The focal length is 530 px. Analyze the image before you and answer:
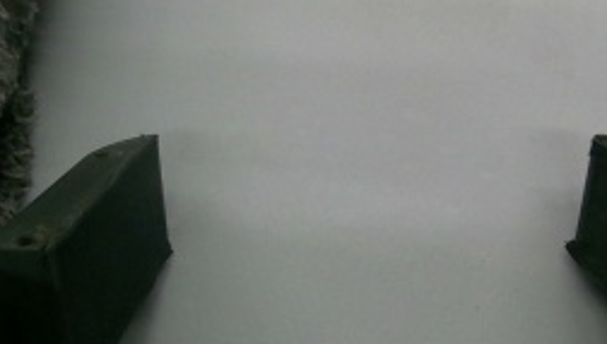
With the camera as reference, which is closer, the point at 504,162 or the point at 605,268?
the point at 605,268

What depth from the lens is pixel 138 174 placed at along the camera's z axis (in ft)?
0.27

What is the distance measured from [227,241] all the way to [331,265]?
0.02 meters

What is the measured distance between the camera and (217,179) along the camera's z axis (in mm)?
109

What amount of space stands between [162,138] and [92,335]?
5.3 centimetres

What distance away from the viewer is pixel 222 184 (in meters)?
0.11

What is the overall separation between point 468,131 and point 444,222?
0.105ft

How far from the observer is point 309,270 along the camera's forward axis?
95mm

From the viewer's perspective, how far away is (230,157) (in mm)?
117

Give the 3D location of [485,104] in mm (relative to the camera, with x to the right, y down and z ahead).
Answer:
(42, -16, 118)

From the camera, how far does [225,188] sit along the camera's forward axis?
0.354 ft

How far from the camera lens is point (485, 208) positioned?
98 mm

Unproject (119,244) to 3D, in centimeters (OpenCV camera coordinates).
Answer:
(-2.6, 1.0, 7.7)

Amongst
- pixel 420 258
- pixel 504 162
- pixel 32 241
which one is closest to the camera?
pixel 32 241

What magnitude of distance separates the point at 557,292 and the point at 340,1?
8.4 cm

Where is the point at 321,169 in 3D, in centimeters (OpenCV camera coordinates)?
(0.4, -0.1, 11.5)

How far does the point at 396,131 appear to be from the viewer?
4.61 inches

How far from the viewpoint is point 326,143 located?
117 mm

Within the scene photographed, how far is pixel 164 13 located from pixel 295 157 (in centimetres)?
5.2

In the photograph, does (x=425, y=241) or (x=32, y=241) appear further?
(x=425, y=241)

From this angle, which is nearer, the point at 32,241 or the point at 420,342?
the point at 32,241

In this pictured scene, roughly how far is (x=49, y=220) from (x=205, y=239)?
31 millimetres

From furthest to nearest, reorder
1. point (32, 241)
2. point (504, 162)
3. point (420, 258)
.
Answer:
point (504, 162)
point (420, 258)
point (32, 241)
